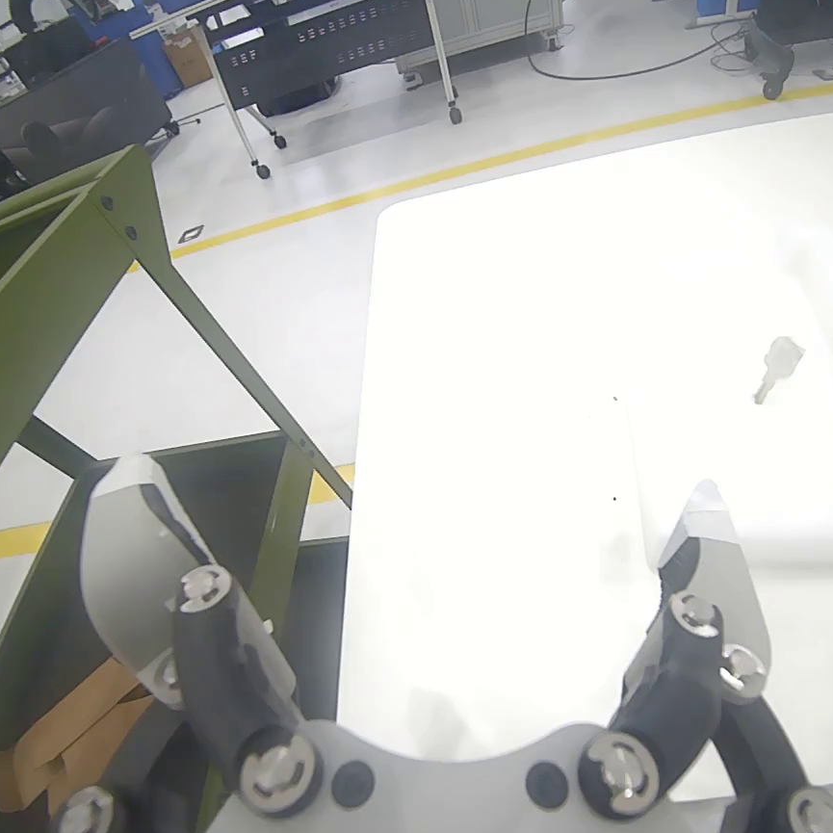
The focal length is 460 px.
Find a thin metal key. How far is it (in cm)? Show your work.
Position in the image: (785, 351)
Opposite edges: (756, 402), (793, 339)
Span in the image = √((793 − 756)² + (402 − 339)²) = 73 px
Real span ≈ 4.5 cm
Depth = focal length × real span ÷ span in the image = 460 × 4.5 ÷ 73 = 28.4 cm
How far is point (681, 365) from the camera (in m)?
0.330
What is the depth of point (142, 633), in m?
0.087
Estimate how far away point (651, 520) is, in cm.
28.5
